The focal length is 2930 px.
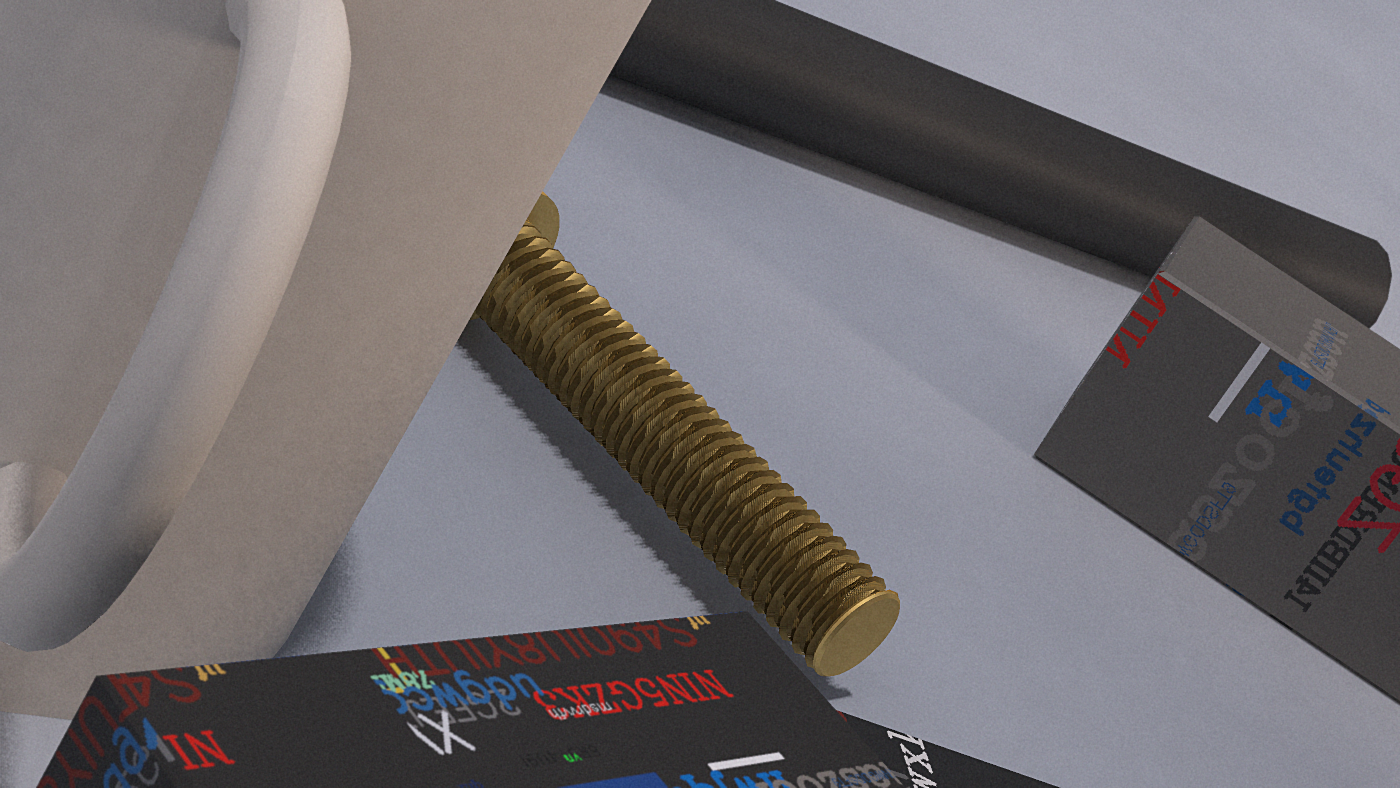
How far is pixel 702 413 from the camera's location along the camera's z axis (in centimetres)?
41.9

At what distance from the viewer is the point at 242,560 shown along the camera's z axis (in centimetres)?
32.2

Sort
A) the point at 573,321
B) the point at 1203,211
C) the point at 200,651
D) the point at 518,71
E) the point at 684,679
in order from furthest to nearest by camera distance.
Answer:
the point at 1203,211 → the point at 573,321 → the point at 200,651 → the point at 518,71 → the point at 684,679

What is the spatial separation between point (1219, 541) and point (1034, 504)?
0.035 meters

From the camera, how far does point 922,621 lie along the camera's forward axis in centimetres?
44.5

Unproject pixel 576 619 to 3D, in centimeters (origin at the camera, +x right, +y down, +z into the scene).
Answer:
(-1.7, 3.0, 39.5)

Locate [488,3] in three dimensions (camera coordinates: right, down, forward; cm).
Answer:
(-2.1, -3.8, 28.6)

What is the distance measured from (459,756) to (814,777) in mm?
39

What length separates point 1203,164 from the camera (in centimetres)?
71.8

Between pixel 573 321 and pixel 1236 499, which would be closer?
pixel 573 321

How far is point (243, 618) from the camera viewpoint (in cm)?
33.1

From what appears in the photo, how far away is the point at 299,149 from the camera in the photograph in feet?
0.840

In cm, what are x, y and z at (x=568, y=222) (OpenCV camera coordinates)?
(-2.2, -2.9, 49.9)

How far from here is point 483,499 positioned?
1.340 feet

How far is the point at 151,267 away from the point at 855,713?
0.154 m

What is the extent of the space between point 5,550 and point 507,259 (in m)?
0.155

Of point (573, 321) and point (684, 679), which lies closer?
point (684, 679)

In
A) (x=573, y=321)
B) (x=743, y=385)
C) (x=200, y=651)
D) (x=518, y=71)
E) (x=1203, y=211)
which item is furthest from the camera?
(x=1203, y=211)

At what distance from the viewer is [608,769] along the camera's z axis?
246mm

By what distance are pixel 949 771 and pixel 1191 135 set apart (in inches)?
16.15

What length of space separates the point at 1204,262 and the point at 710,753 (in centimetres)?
27.9

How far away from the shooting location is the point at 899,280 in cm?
55.4
